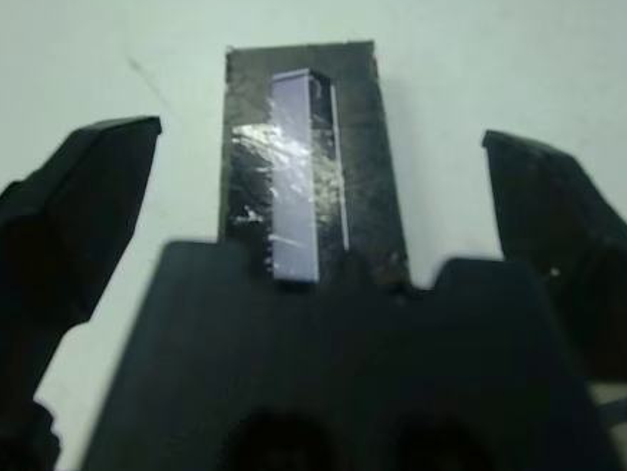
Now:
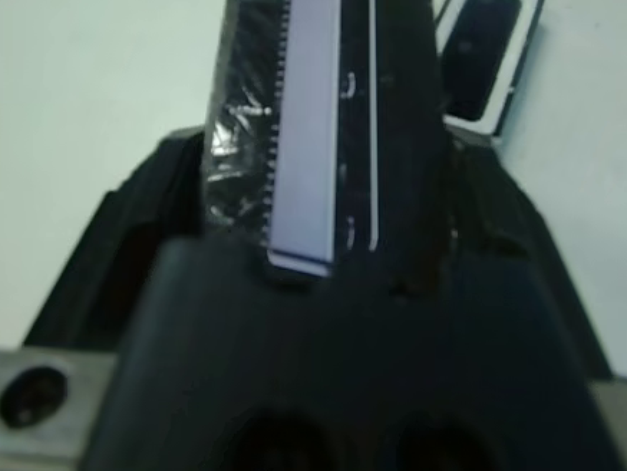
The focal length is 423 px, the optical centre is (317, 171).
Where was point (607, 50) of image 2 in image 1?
out of view
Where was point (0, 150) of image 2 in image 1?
out of view
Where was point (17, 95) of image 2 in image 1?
out of view
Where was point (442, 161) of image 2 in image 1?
moved
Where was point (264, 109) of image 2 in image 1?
moved
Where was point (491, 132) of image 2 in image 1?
out of view
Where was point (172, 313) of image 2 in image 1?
on the gripper
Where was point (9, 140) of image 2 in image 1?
out of view
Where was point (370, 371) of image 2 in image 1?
on the gripper
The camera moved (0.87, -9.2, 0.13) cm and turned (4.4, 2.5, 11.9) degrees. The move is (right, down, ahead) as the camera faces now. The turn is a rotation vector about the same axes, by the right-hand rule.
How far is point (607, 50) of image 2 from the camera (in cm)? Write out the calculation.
In image 1: out of view, so can't triangulate
Depth by eye: about 23.3 cm
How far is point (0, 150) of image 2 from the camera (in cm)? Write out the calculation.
In image 1: out of view, so can't triangulate
Depth by eye: about 24.1 cm
